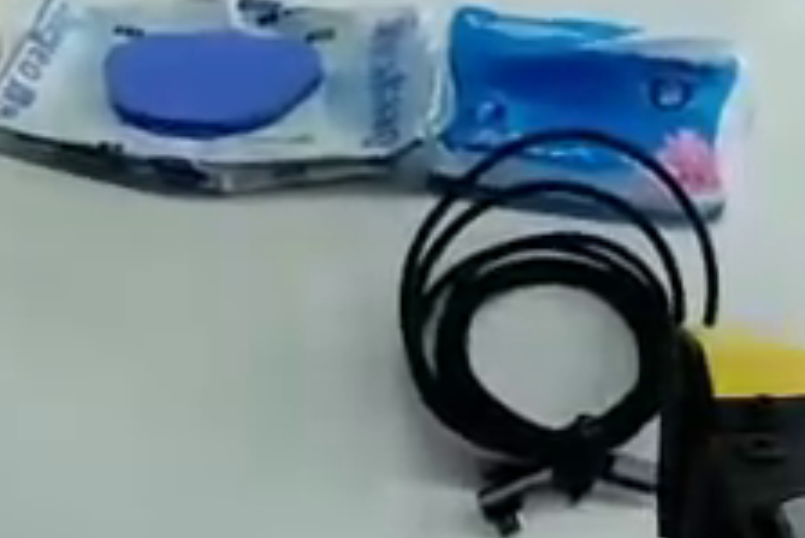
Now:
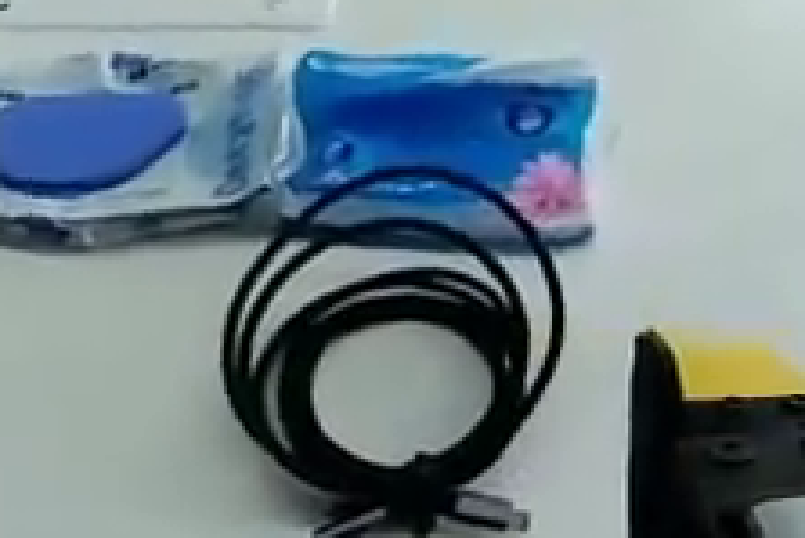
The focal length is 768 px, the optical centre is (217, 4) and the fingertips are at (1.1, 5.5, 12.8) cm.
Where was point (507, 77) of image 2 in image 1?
[656, 51]
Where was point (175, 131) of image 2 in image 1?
[311, 79]
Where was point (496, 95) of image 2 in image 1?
[643, 68]
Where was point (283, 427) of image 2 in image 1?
[444, 384]
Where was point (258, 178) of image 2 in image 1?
[410, 132]
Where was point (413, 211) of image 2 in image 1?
[572, 175]
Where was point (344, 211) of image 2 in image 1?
[505, 171]
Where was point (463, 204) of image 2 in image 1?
[621, 171]
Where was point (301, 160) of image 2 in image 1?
[452, 117]
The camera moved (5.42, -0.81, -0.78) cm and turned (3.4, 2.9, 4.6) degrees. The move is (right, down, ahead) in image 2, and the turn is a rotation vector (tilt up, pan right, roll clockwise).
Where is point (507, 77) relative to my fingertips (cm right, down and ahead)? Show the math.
Match in image 1: (656, 51)
Lens distortion: too large to triangulate
Estimated depth: about 31.4 cm
Right of the camera: about 12.5 cm
Down from the camera: about 3.2 cm
From the fingertips = (right, down, depth) - fingertips = (12.5, 3.2, 31.4) - (1.1, 5.5, 12.8) = (11.4, -2.3, 18.6) cm
Between the fingers? no
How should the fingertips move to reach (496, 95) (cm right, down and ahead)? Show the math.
Match in image 1: (643, 68)
Lens distortion: too large to triangulate
Estimated depth: about 31.5 cm
Right of the camera: about 12.1 cm
Down from the camera: about 4.0 cm
From the fingertips = (right, down, depth) - fingertips = (12.1, 4.0, 31.5) - (1.1, 5.5, 12.8) = (11.0, -1.5, 18.7) cm
Between the fingers? no
